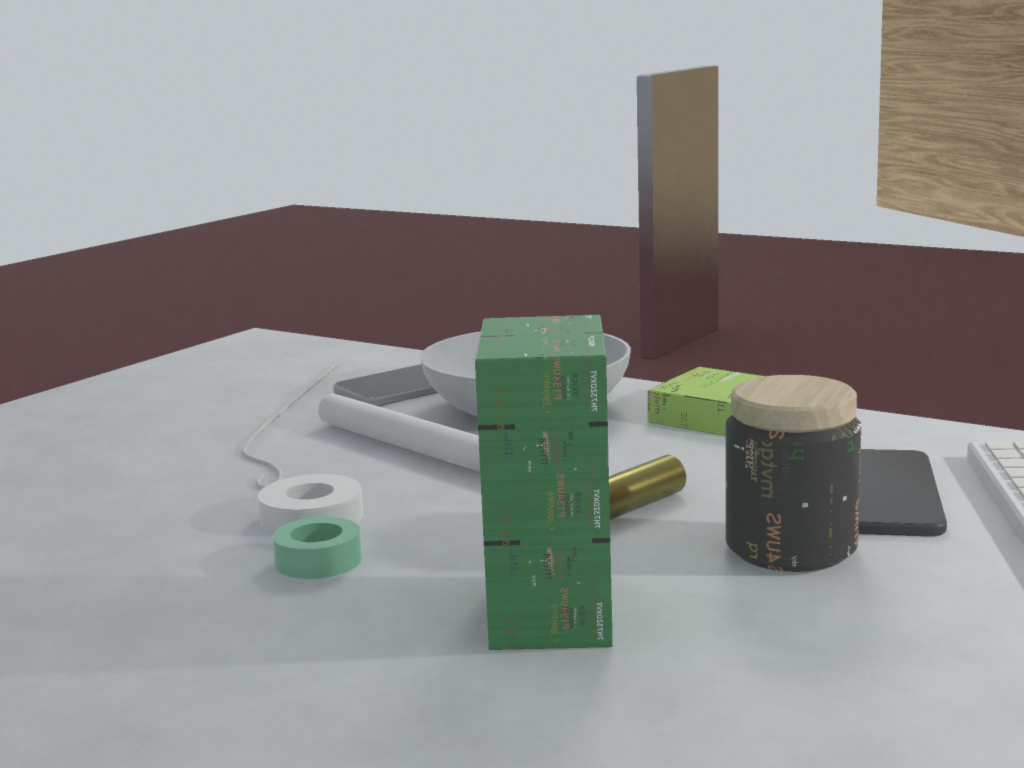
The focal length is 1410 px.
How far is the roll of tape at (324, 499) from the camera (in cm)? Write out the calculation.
Physical size ~ 6.6 cm
Endpoints: (259, 508), (361, 494)
Apparent size = sqrt((361 - 259)**2 + (508 - 494)**2) = 103 px
Distance = focal length * physical size / apparent size = 1410 * 6.6 / 103 = 90.3 cm
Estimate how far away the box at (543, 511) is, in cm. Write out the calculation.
Physical size ~ 17.6 cm
Endpoints: (539, 317), (547, 648)
Apparent size = sqrt((547 - 539)**2 + (648 - 317)**2) = 331 px
Distance = focal length * physical size / apparent size = 1410 * 17.6 / 331 = 75.0 cm
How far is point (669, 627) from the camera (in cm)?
75.3
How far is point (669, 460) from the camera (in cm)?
93.8
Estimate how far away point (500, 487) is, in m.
0.710
